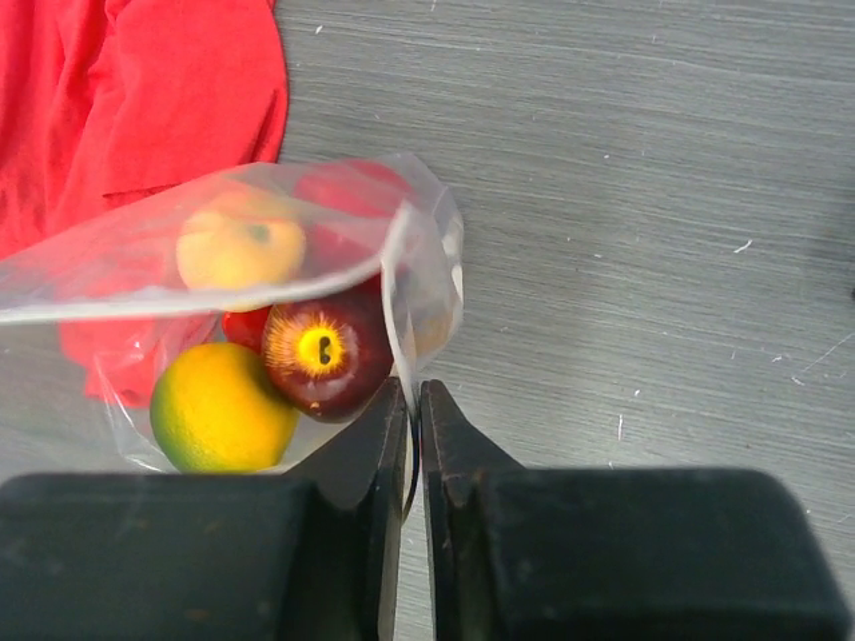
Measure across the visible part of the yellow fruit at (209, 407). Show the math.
Actual size ~ 6.7 cm
Edge pixels: (150, 407), (293, 407)
Size in pixels = 293 - 150 = 143 px
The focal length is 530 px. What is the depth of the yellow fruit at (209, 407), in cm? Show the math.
Distance from the camera = focal length * actual size / size in pixels = 530 * 6.7 / 143 = 24.8 cm
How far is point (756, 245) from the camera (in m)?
0.32
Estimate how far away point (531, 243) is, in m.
0.34
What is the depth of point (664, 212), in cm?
33.2
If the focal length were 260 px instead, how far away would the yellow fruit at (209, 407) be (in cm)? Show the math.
Distance from the camera = focal length * actual size / size in pixels = 260 * 6.7 / 143 = 12.2 cm
